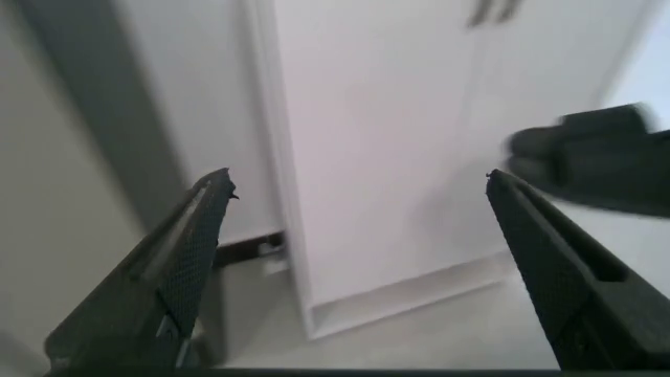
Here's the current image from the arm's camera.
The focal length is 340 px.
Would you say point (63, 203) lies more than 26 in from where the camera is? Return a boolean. False
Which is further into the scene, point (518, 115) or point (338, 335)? Point (338, 335).
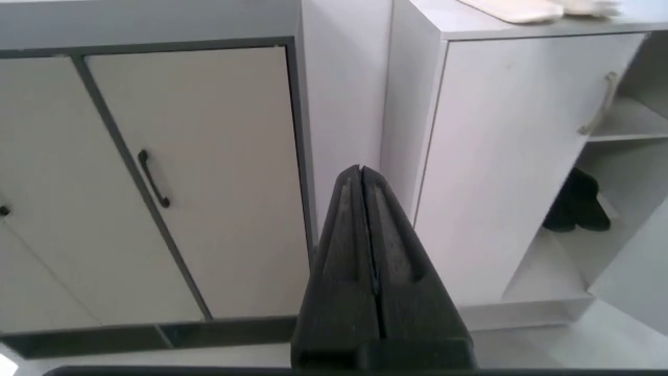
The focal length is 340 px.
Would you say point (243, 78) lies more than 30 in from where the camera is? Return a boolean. False
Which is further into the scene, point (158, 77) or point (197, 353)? Point (197, 353).
